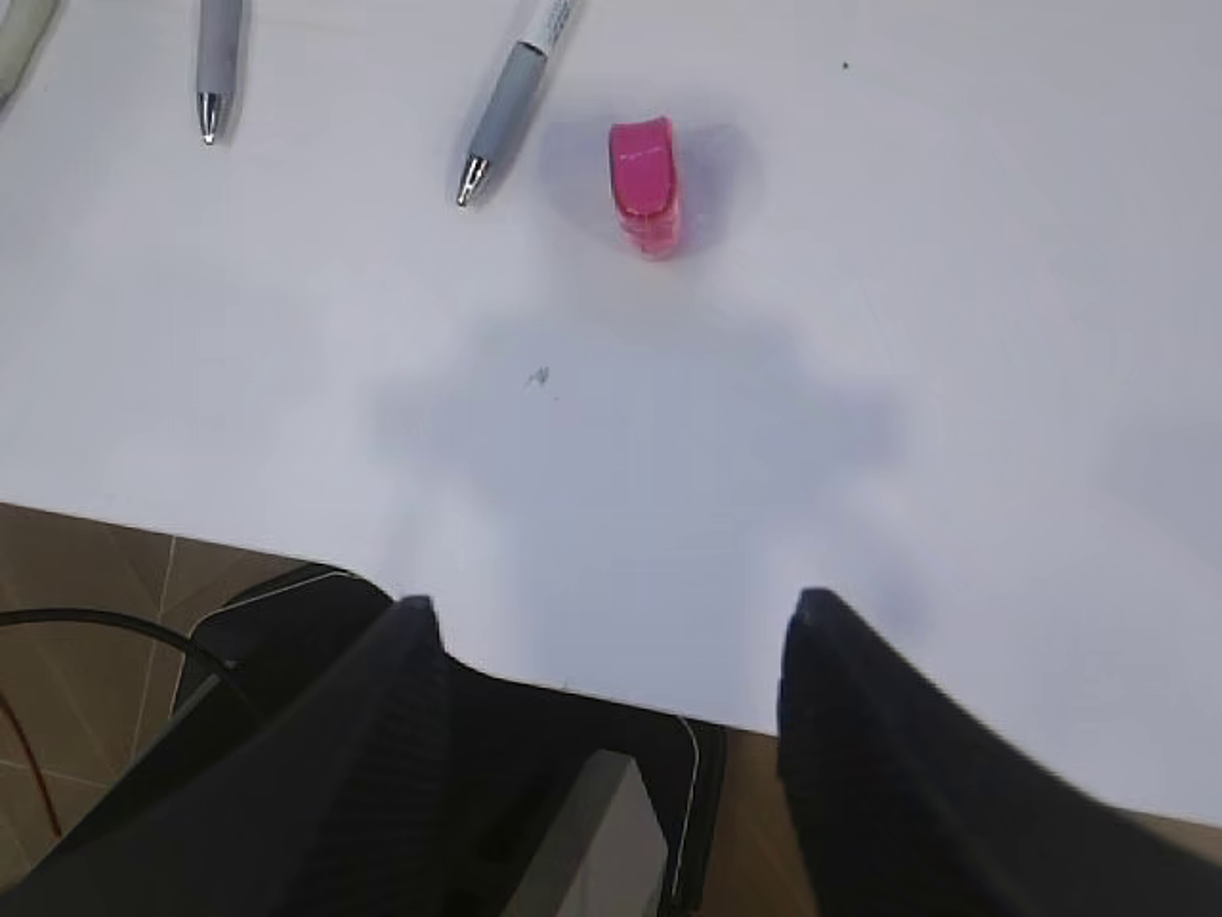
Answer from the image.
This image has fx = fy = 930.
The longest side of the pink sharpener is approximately 4.0 cm.
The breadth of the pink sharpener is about 1.9 cm.
